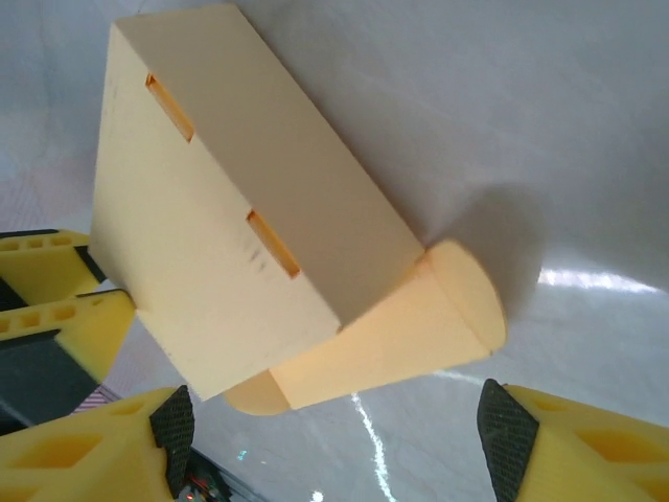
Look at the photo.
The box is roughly 15.2 centimetres across.
